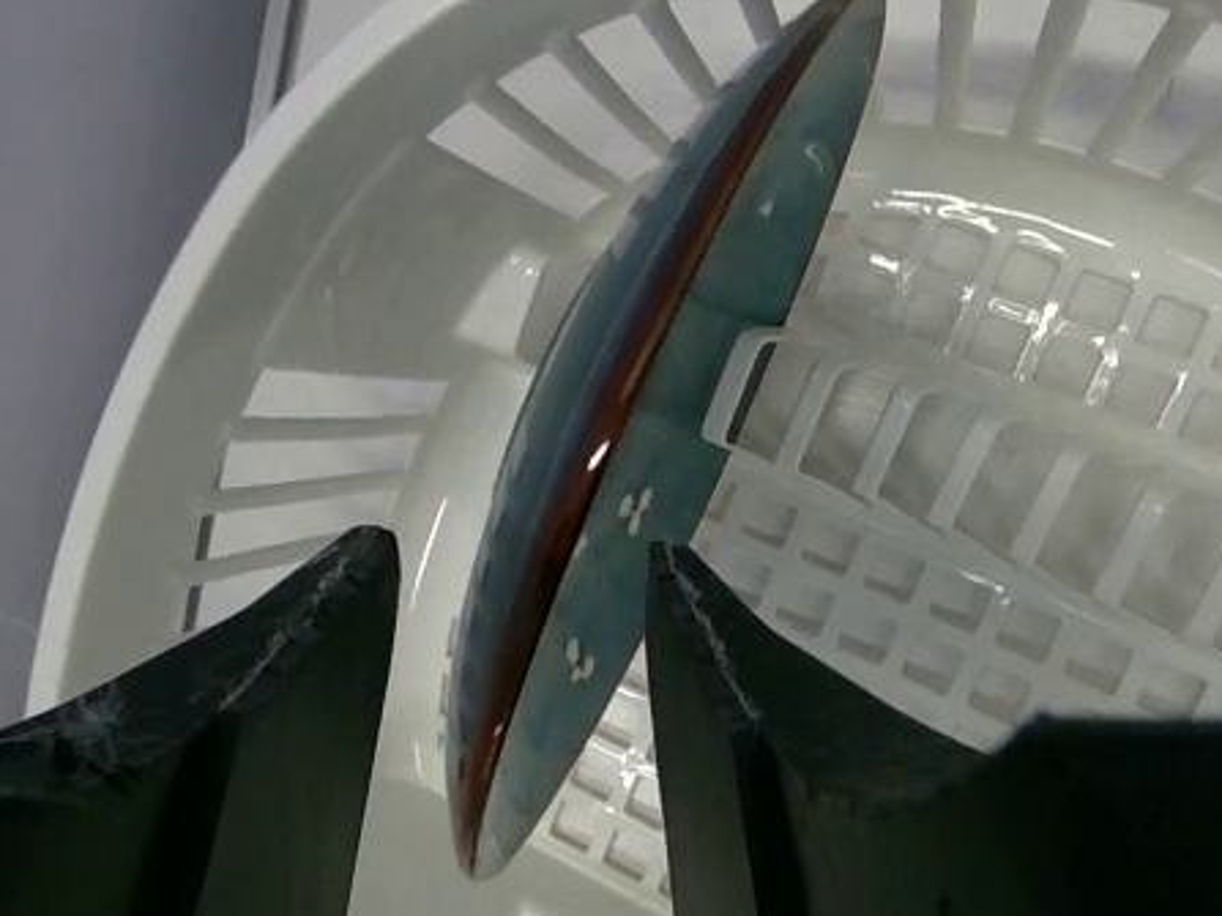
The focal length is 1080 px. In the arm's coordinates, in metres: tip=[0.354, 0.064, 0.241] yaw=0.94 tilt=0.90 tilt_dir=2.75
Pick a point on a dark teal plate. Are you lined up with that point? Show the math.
Dark teal plate: at (608, 471)
Where the gripper would land, going straight down: (578, 535)
Error right in the picture ~ 0.005 m
Error up in the picture ~ 0.011 m
Picture right, in the arm's axes = (cos(yaw), sin(yaw)) = (cos(0.94), sin(0.94)) = (0.590, 0.808)
Picture up, in the arm's axes = (-sin(yaw), cos(yaw)) = (-0.808, 0.590)
Move = error right * picture right + error up * picture up = 0.005 * (0.590, 0.808) + 0.011 * (-0.808, 0.590) = (-0.006, 0.011) m
Goal = tip + move = (0.354, 0.064) + (-0.006, 0.011) = (0.348, 0.075) m
Distance to move = sqrt((-0.006)**2 + 0.011**2) = 0.013 m
Lined up (within 0.02 m)? 0.013 < 0.02, so yes
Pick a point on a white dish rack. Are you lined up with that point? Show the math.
White dish rack: at (1078, 449)
Where the gripper would land, going straight down: (578, 535)
Error right in the picture ~ 0.106 m
Error up in the picture ~ 0.011 m
Picture right, in the arm's axes = (cos(yaw), sin(yaw)) = (cos(0.94), sin(0.94)) = (0.590, 0.808)
Picture up, in the arm's axes = (-sin(yaw), cos(yaw)) = (-0.808, 0.590)
Move = error right * picture right + error up * picture up = 0.106 * (0.590, 0.808) + 0.011 * (-0.808, 0.590) = (0.054, 0.092) m
Goal = tip + move = (0.354, 0.064) + (0.054, 0.092) = (0.408, 0.156) m
Distance to move = sqrt(0.054**2 + 0.092**2) = 0.107 m
Lined up (within 0.02 m)? 0.107 >= 0.02, so no
